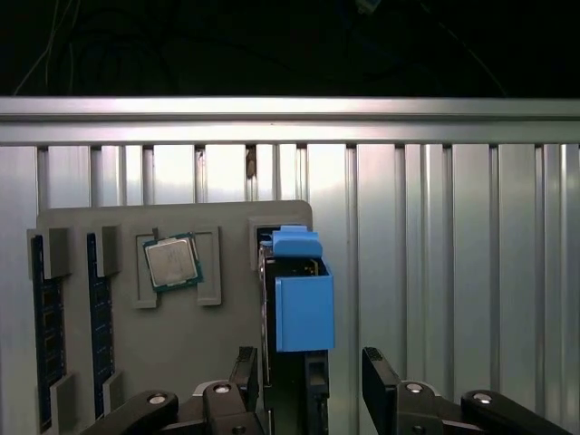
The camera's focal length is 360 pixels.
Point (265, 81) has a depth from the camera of 106.0cm.
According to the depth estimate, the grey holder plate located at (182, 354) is 27.3cm from the camera.
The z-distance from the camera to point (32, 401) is 27.5cm.
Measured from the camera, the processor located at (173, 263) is 25.9cm away.
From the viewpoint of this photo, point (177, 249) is 25.8cm away.
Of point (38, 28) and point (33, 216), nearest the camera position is point (33, 216).
